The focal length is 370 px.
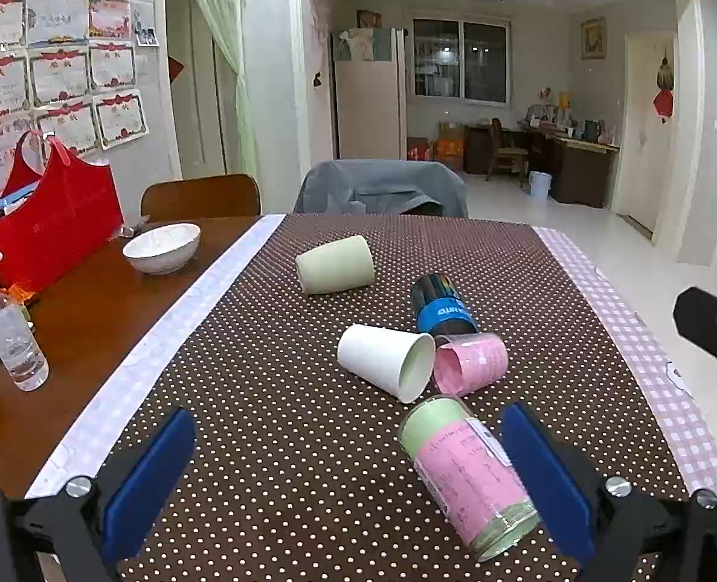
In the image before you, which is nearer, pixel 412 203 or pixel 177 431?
pixel 177 431

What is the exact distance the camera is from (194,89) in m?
1.993

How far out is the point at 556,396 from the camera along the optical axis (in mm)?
366

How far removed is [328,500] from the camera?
0.898 feet

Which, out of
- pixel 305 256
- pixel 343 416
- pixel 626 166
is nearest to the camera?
pixel 343 416

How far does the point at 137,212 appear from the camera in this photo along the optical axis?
1.257 m

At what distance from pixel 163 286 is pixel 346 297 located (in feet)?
1.110

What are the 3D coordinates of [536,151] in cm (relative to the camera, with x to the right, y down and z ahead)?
(218.7, -171.8, 395.6)

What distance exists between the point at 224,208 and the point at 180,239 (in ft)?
1.165

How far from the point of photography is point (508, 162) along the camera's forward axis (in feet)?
13.680

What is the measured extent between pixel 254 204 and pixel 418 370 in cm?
83.0

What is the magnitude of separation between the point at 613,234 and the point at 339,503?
3468mm

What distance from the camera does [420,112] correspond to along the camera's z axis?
15.070 feet

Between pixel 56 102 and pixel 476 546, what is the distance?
1352 mm

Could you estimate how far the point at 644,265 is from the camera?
2.220 m

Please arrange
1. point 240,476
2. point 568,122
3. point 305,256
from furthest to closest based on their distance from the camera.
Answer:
point 568,122
point 305,256
point 240,476

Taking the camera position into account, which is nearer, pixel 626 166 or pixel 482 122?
pixel 626 166

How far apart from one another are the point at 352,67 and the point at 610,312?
3.701 m

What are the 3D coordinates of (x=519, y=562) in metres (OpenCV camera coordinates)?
(0.128, 0.209, 0.212)

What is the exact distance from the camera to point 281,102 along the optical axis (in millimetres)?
2179

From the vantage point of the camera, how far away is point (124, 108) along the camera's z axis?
1066 millimetres

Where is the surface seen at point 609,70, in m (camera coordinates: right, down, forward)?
(2.854, -2.500, 2.923)

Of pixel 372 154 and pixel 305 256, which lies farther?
pixel 372 154
